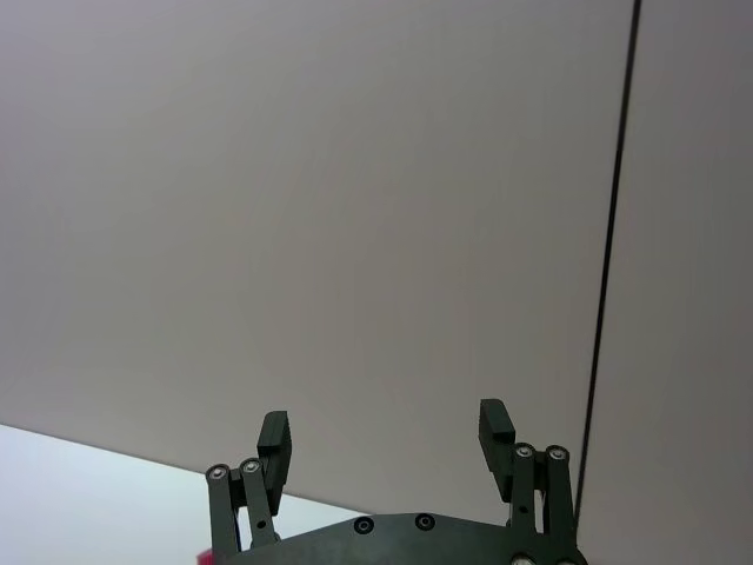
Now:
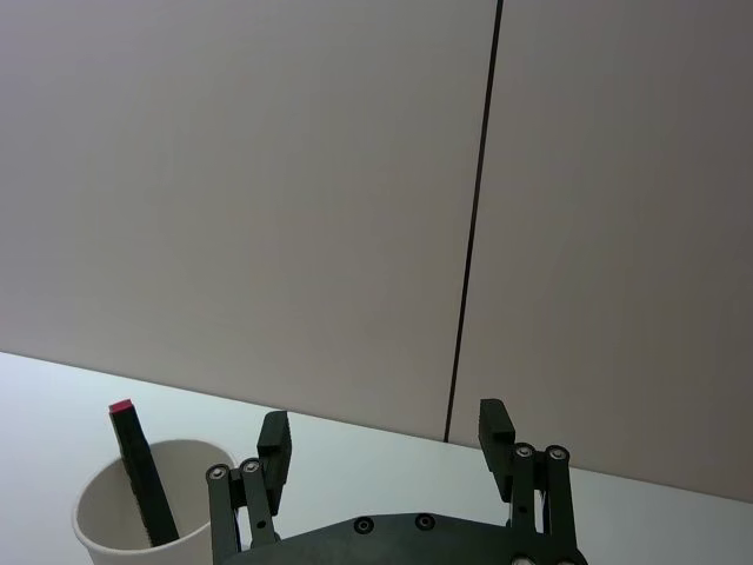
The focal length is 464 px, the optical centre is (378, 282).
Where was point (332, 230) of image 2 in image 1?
[445, 327]
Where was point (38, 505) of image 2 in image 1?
out of view
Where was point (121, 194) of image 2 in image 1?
[213, 290]
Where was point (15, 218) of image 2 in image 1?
[107, 315]
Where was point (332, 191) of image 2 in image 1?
[446, 284]
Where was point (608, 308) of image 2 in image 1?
out of view
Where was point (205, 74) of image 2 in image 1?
[306, 164]
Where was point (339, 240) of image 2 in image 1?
[454, 339]
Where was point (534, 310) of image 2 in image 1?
[704, 423]
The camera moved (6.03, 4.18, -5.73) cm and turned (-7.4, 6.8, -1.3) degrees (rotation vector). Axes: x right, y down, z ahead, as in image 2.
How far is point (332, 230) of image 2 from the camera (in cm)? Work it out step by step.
In image 1: (445, 327)
Lens distortion: small
Corrected for the turn = (445, 327) rotated by (7.4, -6.8, 1.3) degrees = (389, 268)
Disparity in x = 389 - 332 = 57 px
Pixels from centre = 389 - 378 = 11 px
Depth = (focal length * move right - pixels from centre * move ahead) / disparity = (464 * 6.03 - 11 * (-5.73)) / 57 = (2797.92 - (-63.03)) / 57 = 2860.95 / 57 = 50.2 cm
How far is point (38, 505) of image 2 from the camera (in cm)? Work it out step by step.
In image 1: out of view, so can't triangulate
Depth by eye: about 42.6 cm
